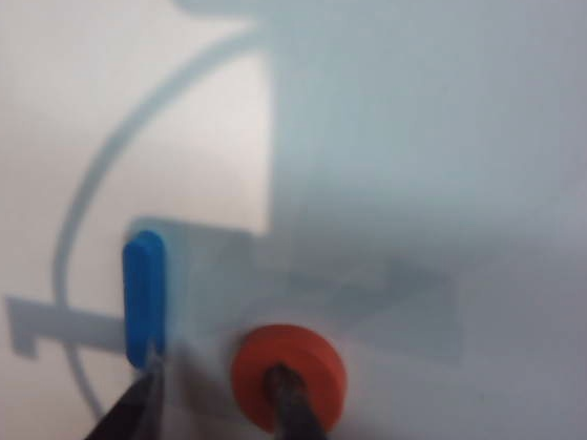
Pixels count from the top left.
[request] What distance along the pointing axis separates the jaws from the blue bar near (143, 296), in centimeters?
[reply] 1.1 centimeters
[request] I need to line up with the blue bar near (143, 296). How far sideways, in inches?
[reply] Left by 0.7 inches
